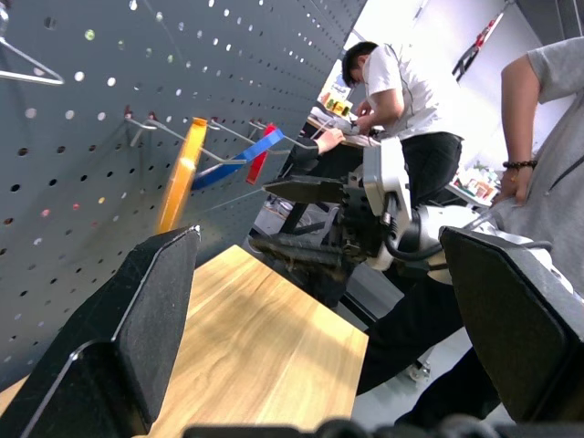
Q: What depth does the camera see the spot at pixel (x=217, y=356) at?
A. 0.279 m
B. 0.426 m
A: B
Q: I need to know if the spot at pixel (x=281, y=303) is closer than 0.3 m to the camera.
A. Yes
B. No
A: B
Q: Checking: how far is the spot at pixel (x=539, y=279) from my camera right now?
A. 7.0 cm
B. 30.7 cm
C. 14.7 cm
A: A
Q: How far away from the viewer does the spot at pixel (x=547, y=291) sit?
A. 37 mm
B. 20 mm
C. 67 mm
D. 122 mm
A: C
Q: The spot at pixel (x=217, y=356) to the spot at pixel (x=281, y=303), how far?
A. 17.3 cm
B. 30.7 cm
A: A
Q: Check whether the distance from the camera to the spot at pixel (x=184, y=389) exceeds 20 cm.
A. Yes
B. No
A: A
